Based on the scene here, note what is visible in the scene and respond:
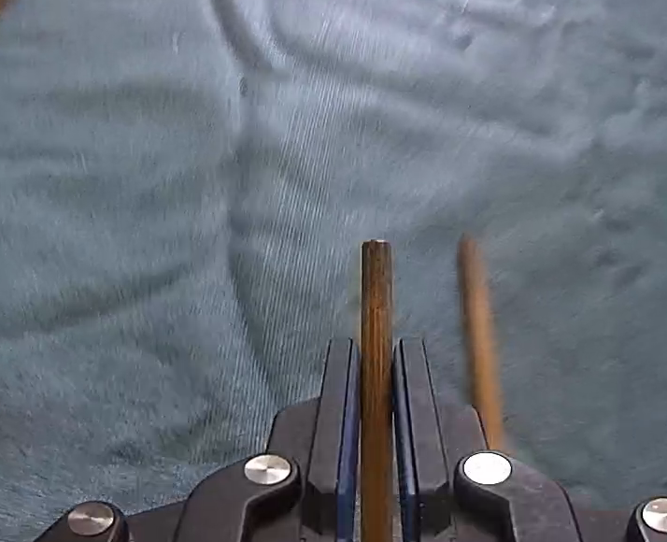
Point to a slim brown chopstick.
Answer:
(376, 480)

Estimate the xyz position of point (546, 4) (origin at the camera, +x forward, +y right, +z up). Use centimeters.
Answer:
(33.2, 14.1, 17.5)

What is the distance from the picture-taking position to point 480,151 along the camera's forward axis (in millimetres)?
249

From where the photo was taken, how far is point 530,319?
0.211 metres

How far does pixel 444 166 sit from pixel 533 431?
0.117m

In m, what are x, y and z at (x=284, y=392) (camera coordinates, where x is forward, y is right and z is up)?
(0.180, -0.016, -0.039)

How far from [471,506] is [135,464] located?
11.5cm

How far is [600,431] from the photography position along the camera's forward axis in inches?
7.58

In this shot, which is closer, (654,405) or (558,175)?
(654,405)

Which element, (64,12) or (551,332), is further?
(64,12)

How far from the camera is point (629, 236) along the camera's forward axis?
0.243 meters

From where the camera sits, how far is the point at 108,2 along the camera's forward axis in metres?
0.249

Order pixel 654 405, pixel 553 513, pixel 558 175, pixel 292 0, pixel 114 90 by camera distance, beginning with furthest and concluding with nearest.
pixel 292 0 > pixel 558 175 > pixel 114 90 > pixel 654 405 > pixel 553 513

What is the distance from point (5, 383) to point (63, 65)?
5.62 inches

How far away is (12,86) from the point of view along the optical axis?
21.3 centimetres

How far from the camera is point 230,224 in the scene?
0.673ft

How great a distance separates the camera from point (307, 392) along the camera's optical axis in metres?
0.181

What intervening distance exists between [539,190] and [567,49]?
126mm
